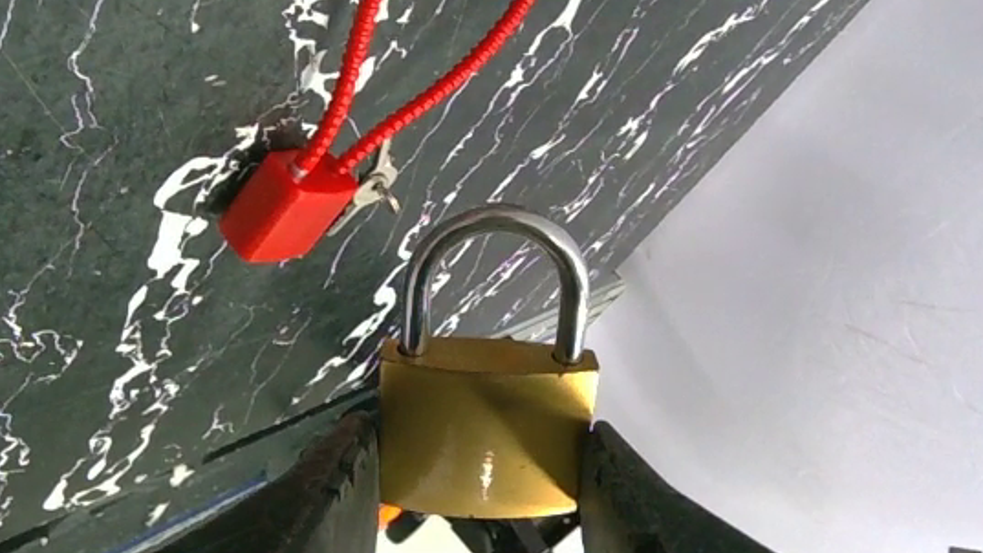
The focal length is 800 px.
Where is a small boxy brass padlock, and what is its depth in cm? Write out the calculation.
Position in the image: (486, 400)
Edges: (488, 206), (488, 517)
Size in the image = 517 - 206 = 311 px
Actual size ≈ 5.3 cm
Distance = focal length * actual size / size in the image = 800 * 5.3 / 311 = 13.6 cm
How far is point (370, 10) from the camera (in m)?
0.197
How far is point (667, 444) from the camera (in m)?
0.836
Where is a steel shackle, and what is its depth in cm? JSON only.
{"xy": [491, 218], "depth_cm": 12.4}
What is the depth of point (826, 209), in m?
0.679
